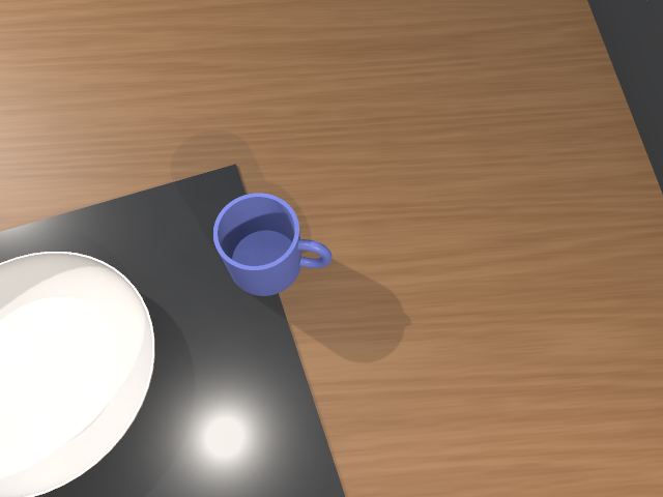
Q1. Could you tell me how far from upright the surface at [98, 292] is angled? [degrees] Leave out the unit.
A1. 66

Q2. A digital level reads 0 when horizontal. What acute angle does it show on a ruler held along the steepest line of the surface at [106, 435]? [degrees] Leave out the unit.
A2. 29

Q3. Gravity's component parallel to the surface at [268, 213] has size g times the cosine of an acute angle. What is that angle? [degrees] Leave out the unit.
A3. 1

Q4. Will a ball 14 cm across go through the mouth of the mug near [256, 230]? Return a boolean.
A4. False

